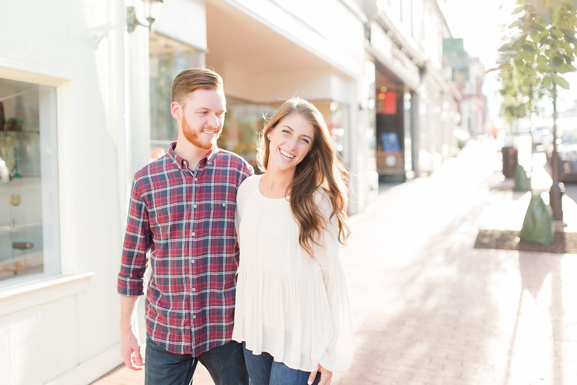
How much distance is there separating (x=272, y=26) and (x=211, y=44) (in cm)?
197

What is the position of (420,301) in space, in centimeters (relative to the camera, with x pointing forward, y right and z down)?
(604, 149, 123)

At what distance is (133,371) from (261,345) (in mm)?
2411

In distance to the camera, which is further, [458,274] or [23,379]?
[458,274]

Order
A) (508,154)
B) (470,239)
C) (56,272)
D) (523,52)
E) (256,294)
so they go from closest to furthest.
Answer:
(256,294), (523,52), (56,272), (470,239), (508,154)

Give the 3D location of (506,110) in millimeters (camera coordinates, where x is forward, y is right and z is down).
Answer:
(19219, 7831, -2935)

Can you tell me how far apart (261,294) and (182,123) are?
82 centimetres

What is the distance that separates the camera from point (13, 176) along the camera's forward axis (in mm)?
3750

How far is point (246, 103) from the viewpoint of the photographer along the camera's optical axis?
12.5 meters

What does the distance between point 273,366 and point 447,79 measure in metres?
34.0

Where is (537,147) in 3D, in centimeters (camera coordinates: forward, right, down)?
(2866, 1333, -239)

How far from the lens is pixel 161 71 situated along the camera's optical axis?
5.68 metres

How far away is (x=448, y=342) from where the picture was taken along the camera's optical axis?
4738 millimetres

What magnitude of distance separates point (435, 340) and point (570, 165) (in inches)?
565

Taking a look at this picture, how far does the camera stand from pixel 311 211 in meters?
2.12

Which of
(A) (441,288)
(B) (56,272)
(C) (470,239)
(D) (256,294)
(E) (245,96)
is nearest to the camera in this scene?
(D) (256,294)

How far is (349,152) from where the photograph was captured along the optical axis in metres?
13.2

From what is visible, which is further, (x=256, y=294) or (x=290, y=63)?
(x=290, y=63)

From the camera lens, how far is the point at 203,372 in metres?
4.30

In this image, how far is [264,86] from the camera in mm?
12461

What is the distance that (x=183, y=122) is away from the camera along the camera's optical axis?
7.66 feet

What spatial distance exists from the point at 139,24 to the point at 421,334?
375 cm

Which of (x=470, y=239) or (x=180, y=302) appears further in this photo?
(x=470, y=239)
